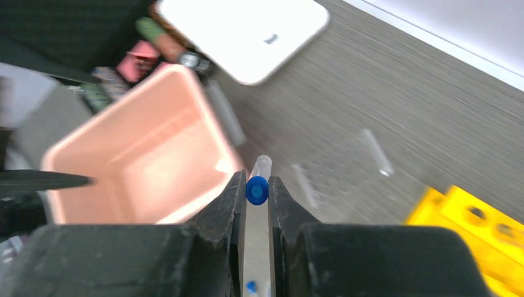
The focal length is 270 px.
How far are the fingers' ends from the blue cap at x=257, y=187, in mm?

21

